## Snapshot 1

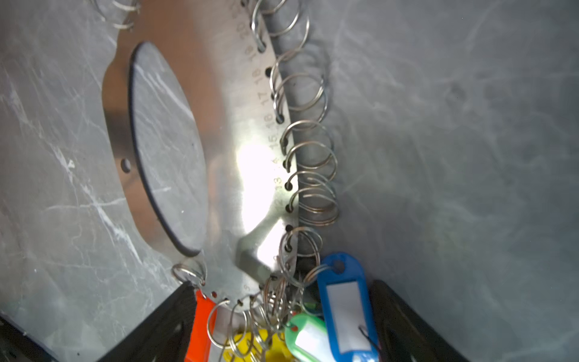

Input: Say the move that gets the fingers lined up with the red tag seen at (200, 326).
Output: 4.4 cm left, 3.3 cm down
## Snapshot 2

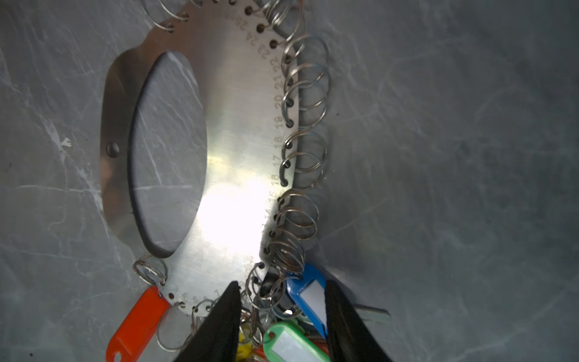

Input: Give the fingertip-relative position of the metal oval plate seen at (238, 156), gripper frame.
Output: 2.3 cm left, 4.4 cm up, 4.6 cm forward
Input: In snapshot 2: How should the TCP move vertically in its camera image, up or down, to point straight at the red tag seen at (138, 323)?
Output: down
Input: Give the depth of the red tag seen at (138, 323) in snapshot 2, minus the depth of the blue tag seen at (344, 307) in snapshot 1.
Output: 4.2 cm
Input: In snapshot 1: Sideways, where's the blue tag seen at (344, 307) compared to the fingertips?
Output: 2.7 cm right
